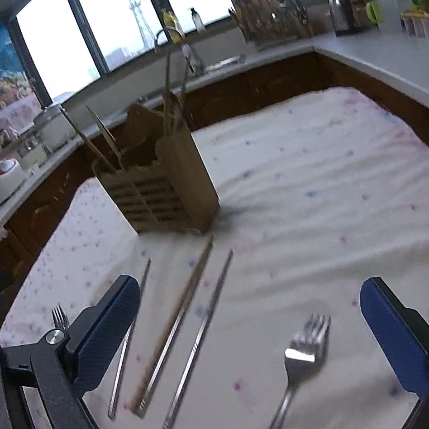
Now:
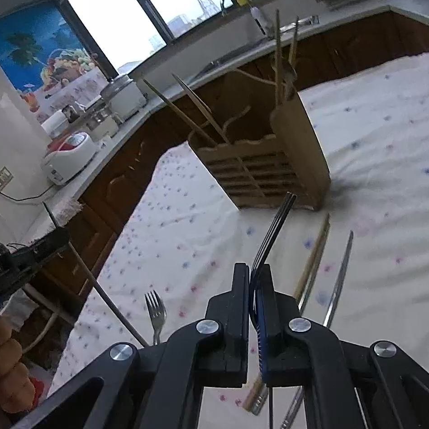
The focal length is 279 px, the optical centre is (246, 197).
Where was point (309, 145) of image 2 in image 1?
[195, 173]
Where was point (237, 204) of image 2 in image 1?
[136, 228]
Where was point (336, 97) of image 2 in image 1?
[240, 132]
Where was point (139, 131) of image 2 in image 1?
[65, 162]
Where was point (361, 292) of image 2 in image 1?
[235, 304]
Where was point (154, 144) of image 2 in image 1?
[78, 176]
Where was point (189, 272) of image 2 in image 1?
[90, 290]
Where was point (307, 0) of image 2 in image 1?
[238, 39]
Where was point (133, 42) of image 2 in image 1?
[70, 71]
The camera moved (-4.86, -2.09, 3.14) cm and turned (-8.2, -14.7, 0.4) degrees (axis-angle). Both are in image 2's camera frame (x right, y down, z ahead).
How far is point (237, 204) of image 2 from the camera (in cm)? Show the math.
Match in image 1: (136, 228)
Lens distortion: too large to triangulate
Depth: about 40.9 cm
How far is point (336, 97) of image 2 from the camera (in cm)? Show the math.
Match in image 1: (240, 132)
Lens distortion: too large to triangulate
Depth: about 50.4 cm
